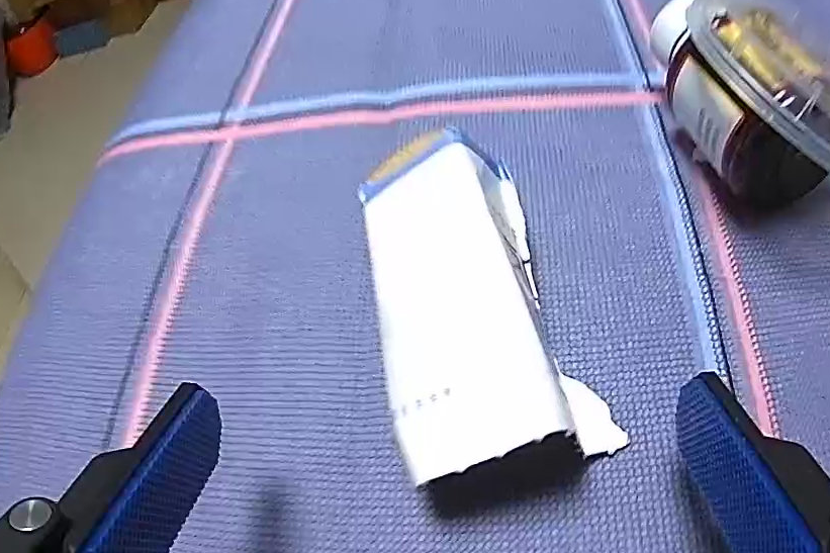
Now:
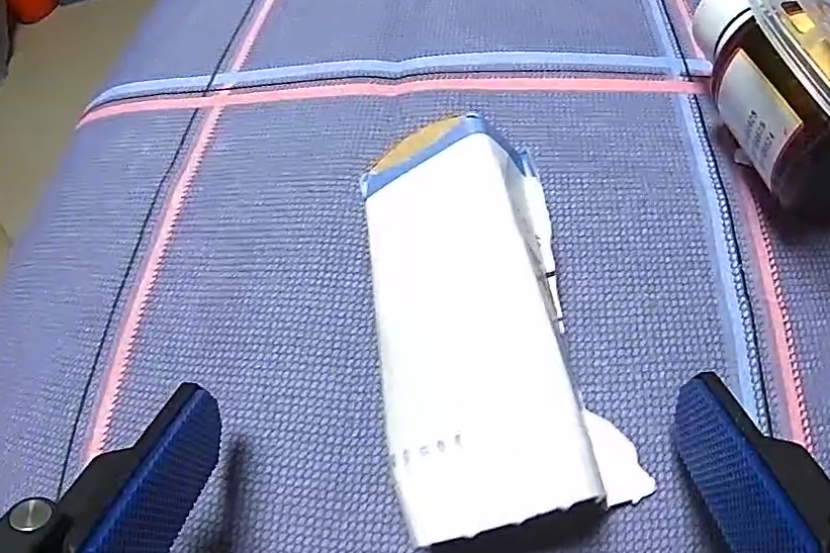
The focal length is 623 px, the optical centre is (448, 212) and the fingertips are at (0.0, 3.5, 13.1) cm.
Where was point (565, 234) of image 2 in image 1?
[540, 229]
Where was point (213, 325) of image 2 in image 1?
[236, 325]
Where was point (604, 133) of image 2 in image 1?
[573, 142]
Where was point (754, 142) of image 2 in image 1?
[705, 140]
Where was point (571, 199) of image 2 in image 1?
[545, 200]
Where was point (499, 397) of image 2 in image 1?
[478, 355]
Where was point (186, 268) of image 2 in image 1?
[209, 279]
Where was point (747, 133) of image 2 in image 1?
[699, 134]
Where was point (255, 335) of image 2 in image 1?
[273, 331]
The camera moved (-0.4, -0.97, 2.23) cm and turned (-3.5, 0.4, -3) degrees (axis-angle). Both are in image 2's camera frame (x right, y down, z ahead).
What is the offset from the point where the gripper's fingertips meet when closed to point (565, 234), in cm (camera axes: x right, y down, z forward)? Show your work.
In image 1: (540, 229)
Lens distortion: small
With the camera's turn undone = (540, 229) rotated by (3.5, -0.4, 3) degrees = (536, 196)
Disparity in y = 196 - 234 = -38 px
Pixels from centre = 196 - 212 = -16 px
Depth = (focal length * move down - pixels from centre * move ahead) / disparity = (623 * (-0.97) - (-16) * 2.23) / (-38) = (-604.31 - (-35.68)) / (-38) = -568.63 / (-38) = 15.0 cm
Right of the camera = (x - centre x) * depth / focal length = (565 - 448) * 15.0 / 623 = 2.8 cm
Down from the camera = (y - centre y) * depth / focal length = (234 - 212) * 15.0 / 623 = 0.5 cm
From the fingertips = (right, down, depth) - fingertips = (2.8, 0.5, 15.0) - (0.0, 3.5, 13.1) = (2.8, -3.0, 1.9) cm
Between the fingers? no
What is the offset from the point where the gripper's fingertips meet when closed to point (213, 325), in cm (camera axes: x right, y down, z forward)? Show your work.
In image 1: (236, 325)
Lens distortion: small
With the camera's turn undone = (236, 325) rotated by (3.5, -0.4, 3) degrees = (228, 275)
Disparity in y = 275 - 325 = -50 px
Pixels from centre = 275 - 212 = 63 px
Depth = (focal length * move down - pixels from centre * move ahead) / disparity = (623 * (-0.97) - 63 * 2.23) / (-50) = (-604.31 - 140.49) / (-50) = -744.8 / (-50) = 14.9 cm
Right of the camera ≈ -6.0 cm
Down from the camera ≈ 2.9 cm
From the fingertips = (right, down, depth) - fingertips = (-6.0, 2.9, 14.9) - (0.0, 3.5, 13.1) = (-6.0, -0.6, 1.8) cm
Between the fingers? no
